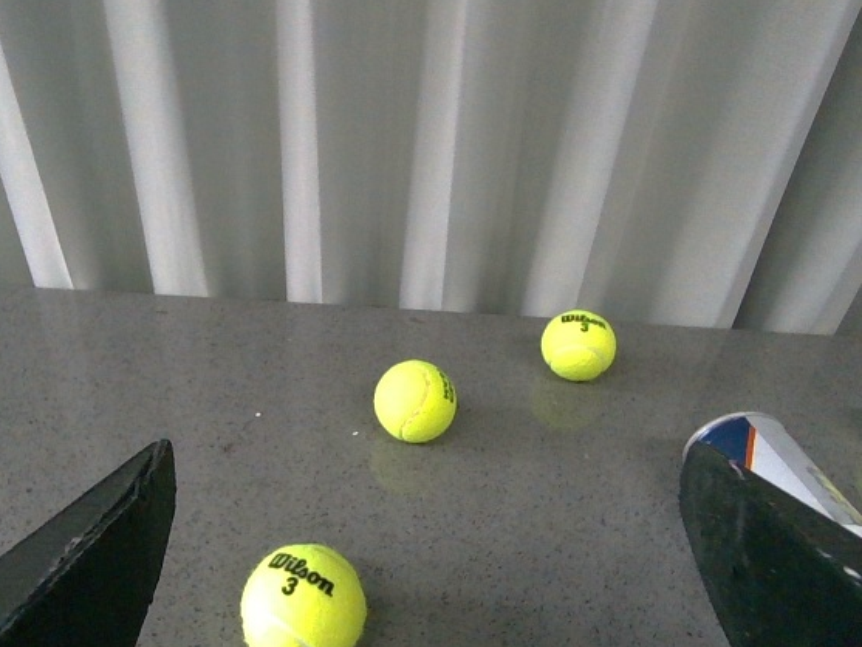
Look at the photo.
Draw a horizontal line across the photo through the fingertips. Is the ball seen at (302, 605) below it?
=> yes
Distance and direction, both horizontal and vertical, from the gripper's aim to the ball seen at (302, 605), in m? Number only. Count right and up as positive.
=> (-0.041, -0.205)
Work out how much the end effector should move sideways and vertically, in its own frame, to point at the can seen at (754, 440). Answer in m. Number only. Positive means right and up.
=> (0.223, -0.166)
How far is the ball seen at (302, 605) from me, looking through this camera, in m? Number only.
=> 0.312
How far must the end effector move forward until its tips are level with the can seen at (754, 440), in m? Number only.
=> 0.207
